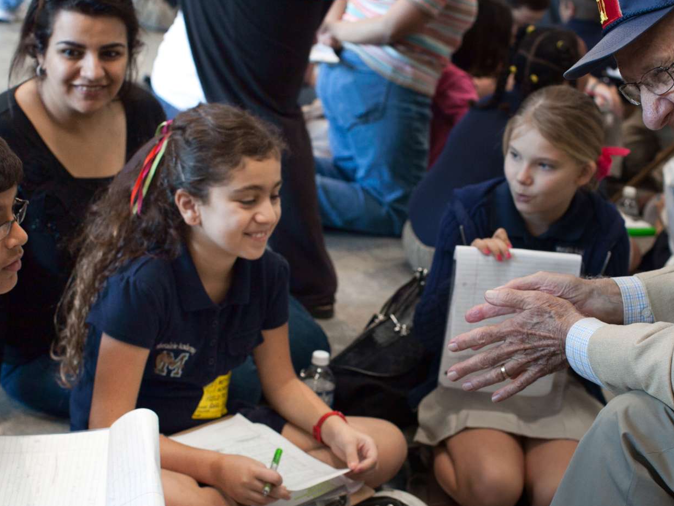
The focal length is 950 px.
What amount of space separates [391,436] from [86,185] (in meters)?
0.96

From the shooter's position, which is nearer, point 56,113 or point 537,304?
point 537,304

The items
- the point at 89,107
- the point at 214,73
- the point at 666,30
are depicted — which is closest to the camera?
the point at 666,30

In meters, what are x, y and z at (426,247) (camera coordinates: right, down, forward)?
(0.31, -0.02, 3.25)

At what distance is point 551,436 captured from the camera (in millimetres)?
2253

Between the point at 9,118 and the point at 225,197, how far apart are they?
651 millimetres

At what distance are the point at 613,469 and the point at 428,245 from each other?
173cm

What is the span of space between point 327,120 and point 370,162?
1.93 feet

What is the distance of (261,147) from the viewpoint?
2.05 m

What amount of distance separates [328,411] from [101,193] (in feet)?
2.49

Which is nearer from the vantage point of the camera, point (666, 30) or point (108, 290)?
point (666, 30)

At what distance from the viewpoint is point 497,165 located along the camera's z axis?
3.10 m

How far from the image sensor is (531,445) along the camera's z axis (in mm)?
2278

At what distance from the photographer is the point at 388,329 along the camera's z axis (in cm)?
252

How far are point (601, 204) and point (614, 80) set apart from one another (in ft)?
7.44

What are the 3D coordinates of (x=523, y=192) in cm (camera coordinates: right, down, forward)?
(48, -16, 241)

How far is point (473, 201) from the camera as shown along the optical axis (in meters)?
2.49

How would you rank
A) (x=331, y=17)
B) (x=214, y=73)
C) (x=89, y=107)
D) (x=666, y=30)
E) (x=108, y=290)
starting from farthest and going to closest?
1. (x=331, y=17)
2. (x=214, y=73)
3. (x=89, y=107)
4. (x=108, y=290)
5. (x=666, y=30)

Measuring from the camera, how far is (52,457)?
1.84 meters

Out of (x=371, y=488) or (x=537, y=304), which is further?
(x=371, y=488)

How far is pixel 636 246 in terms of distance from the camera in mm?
3407

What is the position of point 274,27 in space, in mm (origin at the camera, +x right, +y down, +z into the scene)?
(-182, -657, 2822)

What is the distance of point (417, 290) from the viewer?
259 centimetres
